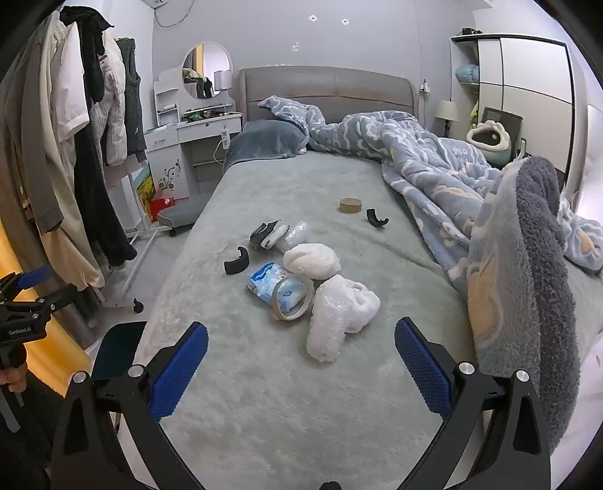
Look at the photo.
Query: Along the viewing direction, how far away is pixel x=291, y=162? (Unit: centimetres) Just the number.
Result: 89.5
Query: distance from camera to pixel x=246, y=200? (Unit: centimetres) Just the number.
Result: 57.4
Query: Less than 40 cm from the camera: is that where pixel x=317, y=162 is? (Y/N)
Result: N
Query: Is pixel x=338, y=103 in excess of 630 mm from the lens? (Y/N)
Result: Y
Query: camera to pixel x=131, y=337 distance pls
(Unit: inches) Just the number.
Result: 18.1
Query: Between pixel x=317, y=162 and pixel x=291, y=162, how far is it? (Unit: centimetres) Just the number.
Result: 10.7
